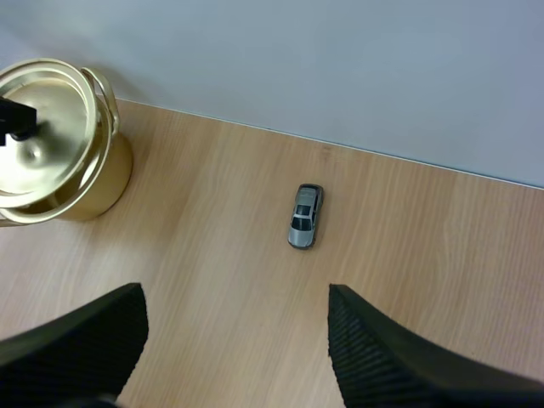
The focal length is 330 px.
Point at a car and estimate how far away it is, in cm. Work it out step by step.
Location: (304, 217)
Edges: (299, 248), (312, 184)
Size in the image = sqrt((312 - 299)^2 + (248 - 184)^2) = 65 px
Physical size ≈ 6.5 cm
Depth = focal length * physical size / size in the image = 330 * 6.5 / 65 = 33.0 cm
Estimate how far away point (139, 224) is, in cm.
39.2
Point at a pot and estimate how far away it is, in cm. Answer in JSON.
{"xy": [81, 183], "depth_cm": 33.5}
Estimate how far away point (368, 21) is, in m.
0.183
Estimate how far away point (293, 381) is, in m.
0.302
